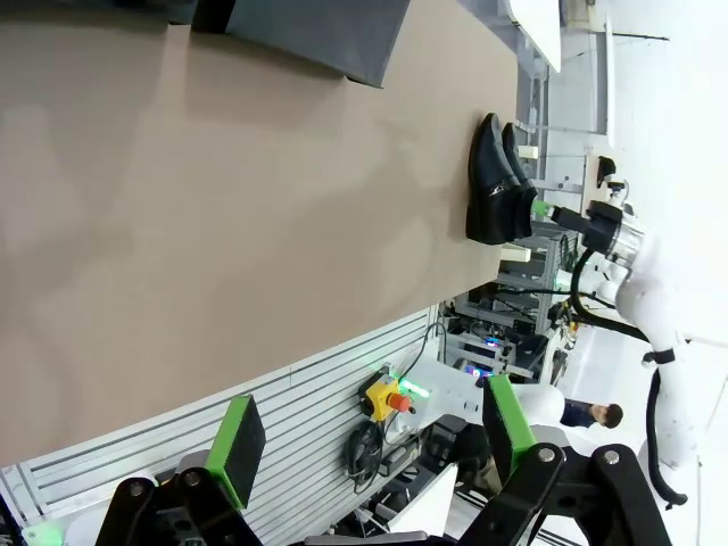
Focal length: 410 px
Query: How far is the spot at (378,137) located from the spot at (572,156)? In cm, please. Just the number.
Result: 371.0
Query: How far is the spot at (530,322) located from the spot at (328,421)? In cm, please. Just the number.
Result: 215.7
Query: How far is the spot at (274,393) located from the spot at (457,316)? In cm, please. Just the number.
Result: 254.4
Query: I'd like the distance from the camera to the spot at (572,156). In cm, please. Just the number.
Result: 353.5
Query: I'd like the distance from the camera to the spot at (456,258). In cm, please. Just the number.
Result: 83.7
Query: When you look at this picture and think about how far things are from the camera, which would you say is nearer, the spot at (328,421) or the spot at (457,316)?
Result: spot at (328,421)
